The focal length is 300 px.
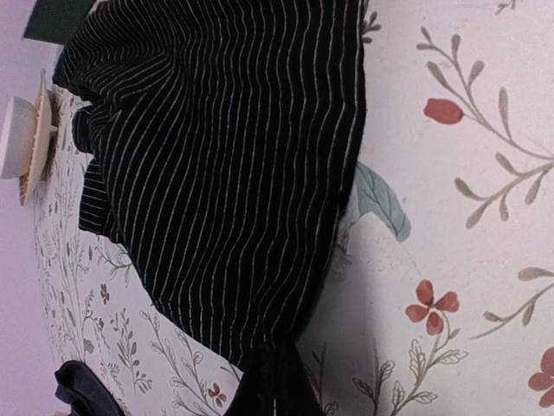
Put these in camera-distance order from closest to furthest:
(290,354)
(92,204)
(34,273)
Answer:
(290,354)
(92,204)
(34,273)

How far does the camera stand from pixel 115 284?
175 mm

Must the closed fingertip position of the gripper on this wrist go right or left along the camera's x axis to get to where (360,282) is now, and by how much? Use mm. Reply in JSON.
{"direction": "right", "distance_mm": 25}

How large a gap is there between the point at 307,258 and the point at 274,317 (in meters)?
0.024

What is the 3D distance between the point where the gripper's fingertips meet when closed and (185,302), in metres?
0.044

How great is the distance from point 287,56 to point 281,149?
0.033 metres

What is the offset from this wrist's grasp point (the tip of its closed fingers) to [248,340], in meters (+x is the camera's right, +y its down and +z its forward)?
(-0.010, -0.002, 0.005)

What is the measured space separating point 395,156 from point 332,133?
0.066 ft

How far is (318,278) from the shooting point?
0.089 meters

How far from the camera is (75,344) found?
247 millimetres

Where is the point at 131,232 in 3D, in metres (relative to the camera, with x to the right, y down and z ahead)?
(-0.062, 0.013, 0.118)

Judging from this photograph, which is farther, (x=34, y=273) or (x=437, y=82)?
(x=34, y=273)

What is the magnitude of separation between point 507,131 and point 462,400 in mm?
76

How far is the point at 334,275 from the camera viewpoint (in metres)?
0.087

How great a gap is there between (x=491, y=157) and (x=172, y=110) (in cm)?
12.6

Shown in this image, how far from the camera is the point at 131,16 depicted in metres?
0.131

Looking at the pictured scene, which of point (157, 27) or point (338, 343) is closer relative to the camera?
point (338, 343)

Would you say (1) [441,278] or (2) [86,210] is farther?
(2) [86,210]

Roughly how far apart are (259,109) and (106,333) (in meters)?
0.203

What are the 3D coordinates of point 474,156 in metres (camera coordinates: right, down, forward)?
(0.053, -0.012, 0.065)

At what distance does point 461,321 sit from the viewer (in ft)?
0.211

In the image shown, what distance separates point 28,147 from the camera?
286mm

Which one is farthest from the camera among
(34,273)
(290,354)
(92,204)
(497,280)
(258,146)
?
(34,273)

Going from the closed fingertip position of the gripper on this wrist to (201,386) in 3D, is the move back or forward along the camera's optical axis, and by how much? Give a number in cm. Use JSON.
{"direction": "forward", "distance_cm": 2.8}

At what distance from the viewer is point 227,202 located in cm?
11.0

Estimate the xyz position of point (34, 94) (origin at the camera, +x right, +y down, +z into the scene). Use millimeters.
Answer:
(-465, -210, 413)

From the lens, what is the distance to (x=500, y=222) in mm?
60
